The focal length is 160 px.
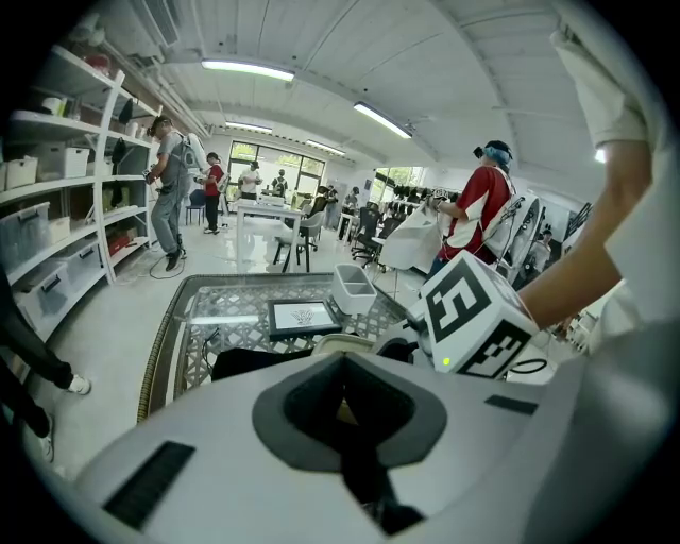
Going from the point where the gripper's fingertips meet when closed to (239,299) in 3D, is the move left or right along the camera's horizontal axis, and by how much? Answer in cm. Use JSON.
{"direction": "left", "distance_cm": 26.3}

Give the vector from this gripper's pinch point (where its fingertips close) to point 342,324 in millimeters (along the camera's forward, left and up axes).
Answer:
(279, -1, -75)

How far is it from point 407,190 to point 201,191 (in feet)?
15.72

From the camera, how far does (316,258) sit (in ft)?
8.83

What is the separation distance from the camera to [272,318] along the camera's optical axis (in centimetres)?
31.5

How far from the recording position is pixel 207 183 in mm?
2238

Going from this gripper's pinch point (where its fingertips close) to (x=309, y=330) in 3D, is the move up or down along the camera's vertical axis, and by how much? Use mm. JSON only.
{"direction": "down", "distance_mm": 66}

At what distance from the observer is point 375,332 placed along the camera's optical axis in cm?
39.6

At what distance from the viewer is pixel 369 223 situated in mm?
2958

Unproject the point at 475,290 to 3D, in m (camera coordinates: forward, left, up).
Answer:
(0.088, -0.092, -0.012)

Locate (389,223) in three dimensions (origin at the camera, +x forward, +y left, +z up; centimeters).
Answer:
(294.2, -96.9, 96.5)

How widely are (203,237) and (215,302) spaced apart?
3079 millimetres

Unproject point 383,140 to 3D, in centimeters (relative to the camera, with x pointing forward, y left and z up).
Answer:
(311.8, -104.9, 318.7)

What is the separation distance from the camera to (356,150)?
373.6 cm

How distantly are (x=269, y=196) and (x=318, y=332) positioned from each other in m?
1.48

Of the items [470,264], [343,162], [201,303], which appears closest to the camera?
[470,264]

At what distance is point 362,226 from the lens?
305.3 cm

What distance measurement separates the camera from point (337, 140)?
11.276ft

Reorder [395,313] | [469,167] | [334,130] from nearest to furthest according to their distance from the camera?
[395,313], [469,167], [334,130]

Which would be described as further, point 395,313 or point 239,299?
point 395,313

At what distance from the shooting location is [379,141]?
3234mm

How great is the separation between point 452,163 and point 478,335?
4.51 m

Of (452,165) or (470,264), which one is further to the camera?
(452,165)

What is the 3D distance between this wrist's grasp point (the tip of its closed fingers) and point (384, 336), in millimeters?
117

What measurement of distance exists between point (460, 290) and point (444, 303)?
0.056 ft

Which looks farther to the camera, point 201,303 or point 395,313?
point 395,313

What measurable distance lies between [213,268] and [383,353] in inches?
84.70
